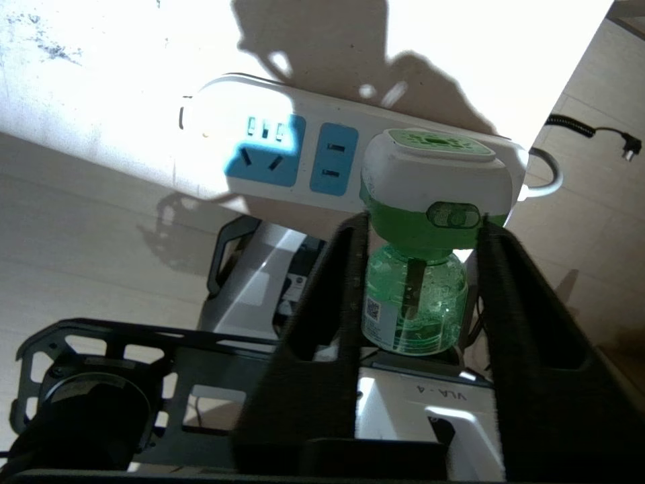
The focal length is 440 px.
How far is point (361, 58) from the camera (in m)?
0.226
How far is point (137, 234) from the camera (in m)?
1.012
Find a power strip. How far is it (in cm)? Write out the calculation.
Position in the image: (283, 136)
Endpoints: (336, 210), (362, 104)
Size in pixels = sqrt((362 - 336)**2 + (210 - 104)**2) = 109 px
Actual size ~ 5.4 cm
Distance = focal length * actual size / size in pixels = 440 * 5.4 / 109 = 21.8 cm
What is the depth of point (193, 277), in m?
1.081
